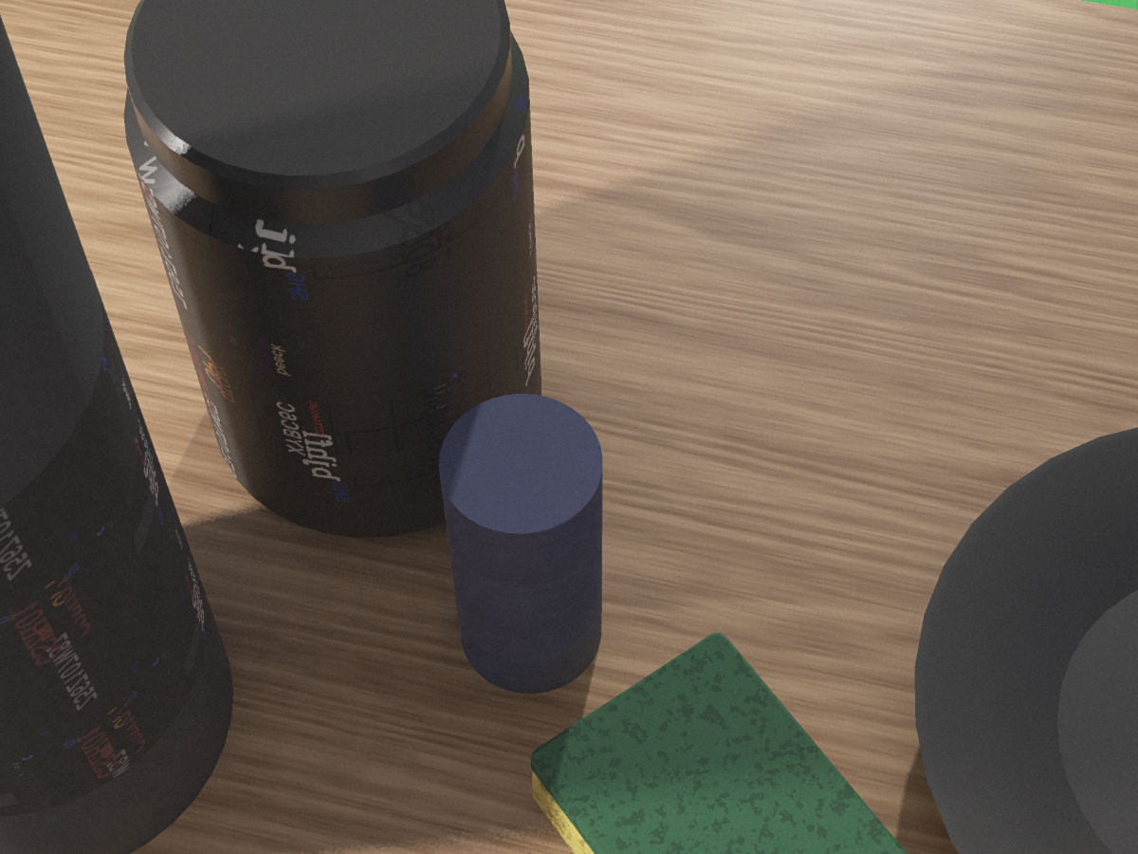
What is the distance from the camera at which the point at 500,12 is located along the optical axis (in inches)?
16.70

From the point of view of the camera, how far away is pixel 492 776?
48.4cm

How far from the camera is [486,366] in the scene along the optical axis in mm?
474

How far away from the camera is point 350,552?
1.702 ft

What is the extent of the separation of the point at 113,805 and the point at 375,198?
15.4 centimetres

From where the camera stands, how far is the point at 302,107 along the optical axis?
0.410m

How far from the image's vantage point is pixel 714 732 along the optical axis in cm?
46.3

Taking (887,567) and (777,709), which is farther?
(887,567)

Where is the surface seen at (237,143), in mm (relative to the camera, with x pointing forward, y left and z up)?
(405, 68, 58)

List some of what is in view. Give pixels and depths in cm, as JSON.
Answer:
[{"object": "jar", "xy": [340, 235], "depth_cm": 41.3}]

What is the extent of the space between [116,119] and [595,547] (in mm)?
238

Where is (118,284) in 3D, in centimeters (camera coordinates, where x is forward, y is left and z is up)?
(56.7, 12.9, 4.1)

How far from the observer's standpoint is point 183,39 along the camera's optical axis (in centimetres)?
42.1

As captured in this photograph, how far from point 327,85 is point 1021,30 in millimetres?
284

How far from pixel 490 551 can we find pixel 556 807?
0.223 ft

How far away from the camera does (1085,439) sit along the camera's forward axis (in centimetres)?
53.5

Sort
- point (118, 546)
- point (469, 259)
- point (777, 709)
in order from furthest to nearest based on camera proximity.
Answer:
point (777, 709) > point (469, 259) > point (118, 546)

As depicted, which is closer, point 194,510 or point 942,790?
point 942,790
